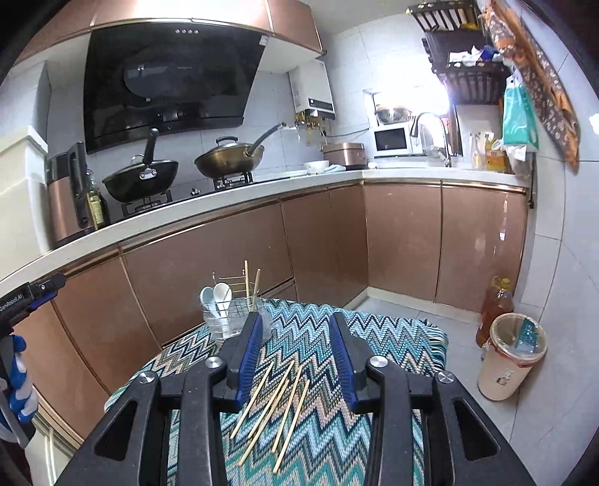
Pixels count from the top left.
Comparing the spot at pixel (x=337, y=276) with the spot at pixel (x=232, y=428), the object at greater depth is the spot at pixel (x=337, y=276).
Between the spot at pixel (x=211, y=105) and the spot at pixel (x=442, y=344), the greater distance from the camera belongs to the spot at pixel (x=211, y=105).
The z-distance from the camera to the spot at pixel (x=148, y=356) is 0.553 meters.
